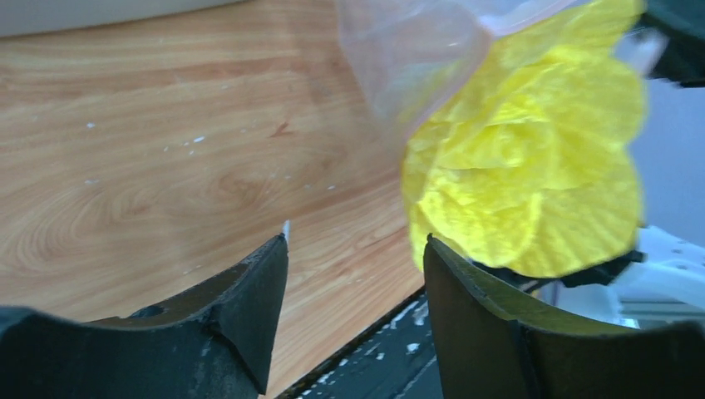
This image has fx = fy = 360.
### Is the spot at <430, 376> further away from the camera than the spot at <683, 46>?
yes

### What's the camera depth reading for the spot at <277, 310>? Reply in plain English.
It's about 12.5 cm away.

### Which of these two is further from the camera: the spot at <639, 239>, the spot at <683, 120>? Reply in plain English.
The spot at <683, 120> sits farther back.

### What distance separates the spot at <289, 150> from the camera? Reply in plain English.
About 33.3 cm.

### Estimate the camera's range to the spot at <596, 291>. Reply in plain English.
I'd say 65.5 cm.

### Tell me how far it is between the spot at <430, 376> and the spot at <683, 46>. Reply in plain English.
Looks like 33.7 cm.

